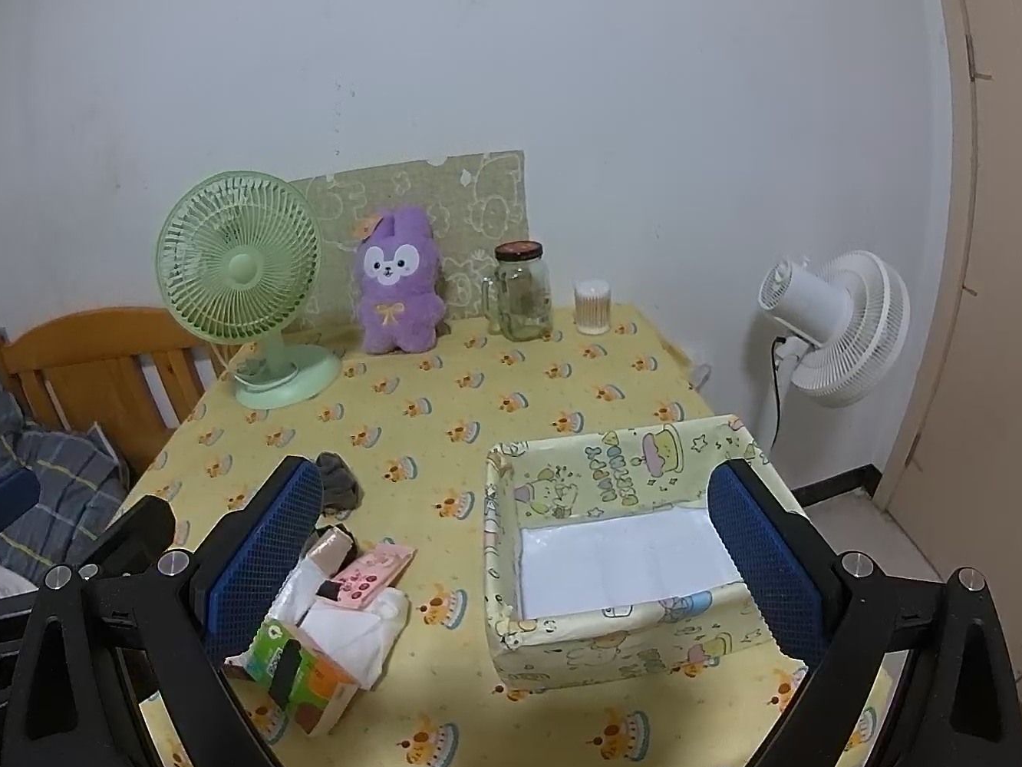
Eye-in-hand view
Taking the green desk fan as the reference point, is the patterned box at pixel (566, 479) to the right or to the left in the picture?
Right.

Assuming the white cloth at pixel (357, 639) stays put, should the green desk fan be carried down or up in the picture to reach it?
Down.

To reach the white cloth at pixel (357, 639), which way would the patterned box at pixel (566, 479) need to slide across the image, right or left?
Left.

